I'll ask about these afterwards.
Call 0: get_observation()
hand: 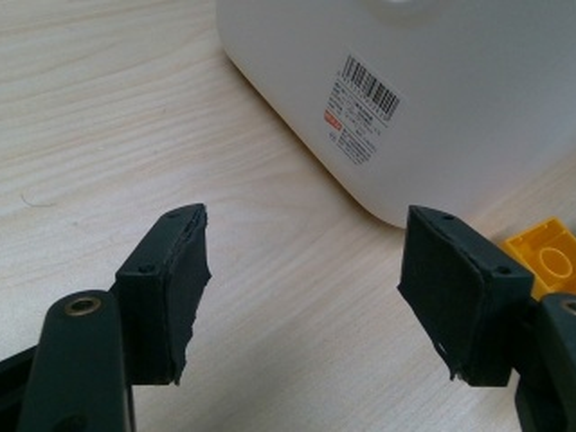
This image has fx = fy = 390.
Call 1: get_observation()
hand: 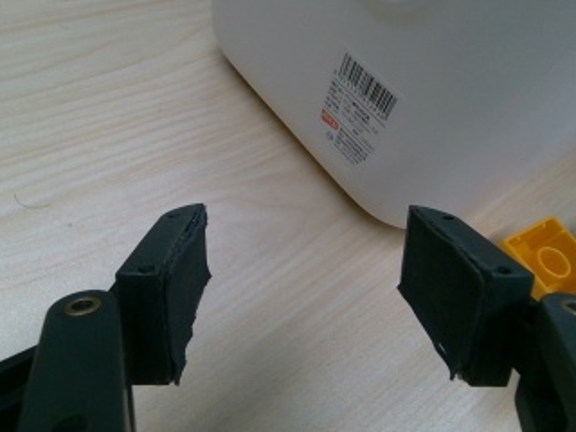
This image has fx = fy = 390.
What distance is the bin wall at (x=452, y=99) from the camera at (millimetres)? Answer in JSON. {"estimate_mm": 110}
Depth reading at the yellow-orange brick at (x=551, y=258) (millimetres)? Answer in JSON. {"estimate_mm": 156}
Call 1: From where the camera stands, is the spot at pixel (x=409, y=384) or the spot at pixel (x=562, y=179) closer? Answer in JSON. {"estimate": "spot at pixel (x=409, y=384)"}
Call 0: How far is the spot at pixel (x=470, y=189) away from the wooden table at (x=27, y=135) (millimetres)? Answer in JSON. {"estimate_mm": 182}
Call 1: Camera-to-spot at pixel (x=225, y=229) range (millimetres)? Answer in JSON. {"estimate_mm": 158}
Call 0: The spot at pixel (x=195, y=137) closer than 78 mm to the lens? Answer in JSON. {"estimate": false}
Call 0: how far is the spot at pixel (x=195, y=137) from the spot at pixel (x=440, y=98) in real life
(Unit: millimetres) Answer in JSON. {"estimate_mm": 112}
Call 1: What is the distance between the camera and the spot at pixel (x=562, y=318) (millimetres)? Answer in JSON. {"estimate_mm": 65}
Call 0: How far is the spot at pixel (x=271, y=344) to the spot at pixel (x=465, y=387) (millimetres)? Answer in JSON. {"estimate_mm": 72}
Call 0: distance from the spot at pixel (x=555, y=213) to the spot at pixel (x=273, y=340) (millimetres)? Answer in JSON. {"estimate_mm": 160}
